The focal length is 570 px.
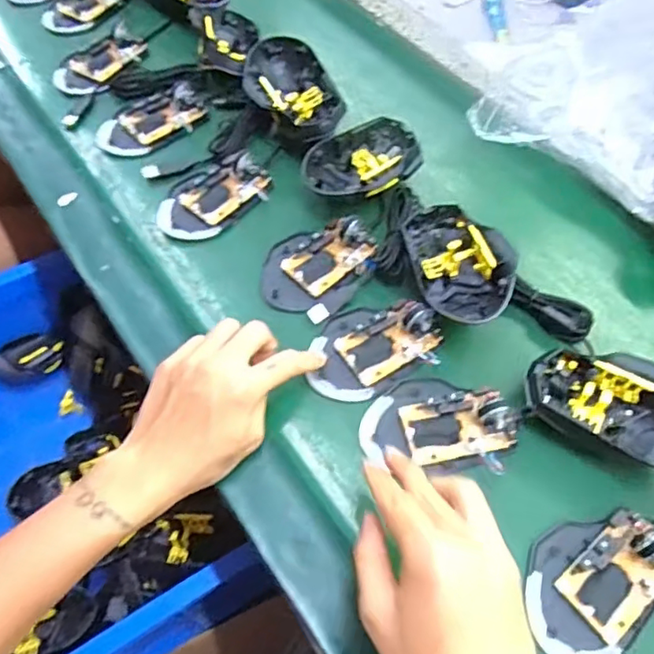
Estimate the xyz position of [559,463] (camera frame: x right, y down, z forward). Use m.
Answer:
(0.169, 0.100, 0.418)

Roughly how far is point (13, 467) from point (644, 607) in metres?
0.738

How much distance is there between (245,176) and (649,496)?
1.375ft

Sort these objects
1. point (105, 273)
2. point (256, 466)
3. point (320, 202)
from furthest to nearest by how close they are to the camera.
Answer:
point (320, 202), point (105, 273), point (256, 466)

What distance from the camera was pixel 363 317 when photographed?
47.3 centimetres

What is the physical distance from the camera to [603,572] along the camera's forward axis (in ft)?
1.193

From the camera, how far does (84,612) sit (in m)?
0.601

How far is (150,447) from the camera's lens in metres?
0.373

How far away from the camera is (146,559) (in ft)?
1.917

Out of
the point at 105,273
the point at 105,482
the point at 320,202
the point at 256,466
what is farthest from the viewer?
the point at 320,202

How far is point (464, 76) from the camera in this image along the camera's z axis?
641mm

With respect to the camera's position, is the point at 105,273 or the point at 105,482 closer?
the point at 105,482

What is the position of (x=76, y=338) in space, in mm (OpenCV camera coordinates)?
(-315, 14, 722)

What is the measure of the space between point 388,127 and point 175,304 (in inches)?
10.16

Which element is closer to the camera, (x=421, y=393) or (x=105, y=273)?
(x=421, y=393)

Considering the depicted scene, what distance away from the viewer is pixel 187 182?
0.536 meters

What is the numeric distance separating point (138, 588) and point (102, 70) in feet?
1.751

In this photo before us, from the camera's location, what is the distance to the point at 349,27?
672mm

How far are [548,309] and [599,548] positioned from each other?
7.05 inches

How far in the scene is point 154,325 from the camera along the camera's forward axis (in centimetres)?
44.9

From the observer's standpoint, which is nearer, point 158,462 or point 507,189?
point 158,462

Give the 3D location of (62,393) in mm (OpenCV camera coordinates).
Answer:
(-353, 89, 766)

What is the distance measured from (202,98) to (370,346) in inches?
12.82
